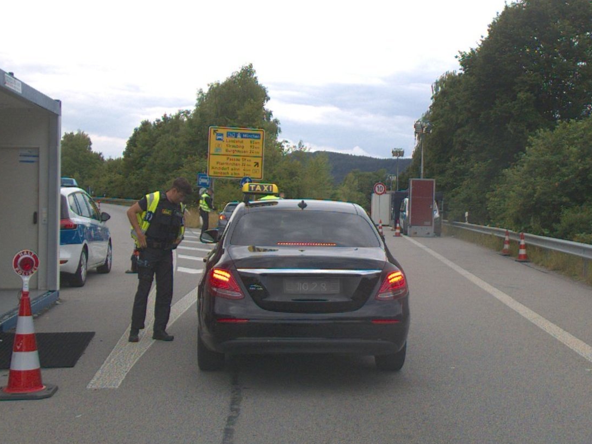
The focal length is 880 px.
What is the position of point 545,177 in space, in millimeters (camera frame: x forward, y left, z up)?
(25493, -7348, 1260)

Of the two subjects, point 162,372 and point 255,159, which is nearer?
point 162,372

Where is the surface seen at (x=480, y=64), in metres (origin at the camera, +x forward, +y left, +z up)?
(42.60, -9.09, 7.39)

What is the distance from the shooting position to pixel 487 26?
44.9 metres

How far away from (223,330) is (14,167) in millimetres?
7250

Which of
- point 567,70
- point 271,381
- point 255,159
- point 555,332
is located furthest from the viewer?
point 255,159

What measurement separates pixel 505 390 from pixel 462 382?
1.32 ft

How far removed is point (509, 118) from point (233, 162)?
17.9 metres

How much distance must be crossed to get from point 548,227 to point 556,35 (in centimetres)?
1780

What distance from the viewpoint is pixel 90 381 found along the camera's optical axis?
7.42m

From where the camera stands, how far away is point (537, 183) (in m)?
25.1

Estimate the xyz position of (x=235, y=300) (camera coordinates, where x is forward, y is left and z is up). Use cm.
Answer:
(689, 47, -58)

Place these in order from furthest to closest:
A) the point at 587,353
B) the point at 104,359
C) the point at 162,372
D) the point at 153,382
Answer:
the point at 587,353
the point at 104,359
the point at 162,372
the point at 153,382

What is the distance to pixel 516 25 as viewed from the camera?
41.7 m

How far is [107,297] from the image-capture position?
13520 millimetres

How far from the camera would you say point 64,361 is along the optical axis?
8.04 metres

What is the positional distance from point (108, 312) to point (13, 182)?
8.96 ft

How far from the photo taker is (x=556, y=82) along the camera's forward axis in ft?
133

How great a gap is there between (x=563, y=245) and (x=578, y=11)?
24437 mm

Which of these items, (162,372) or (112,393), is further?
(162,372)

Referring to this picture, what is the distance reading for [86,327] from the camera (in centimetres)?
1047

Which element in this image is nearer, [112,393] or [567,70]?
[112,393]

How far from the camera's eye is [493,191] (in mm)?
39444
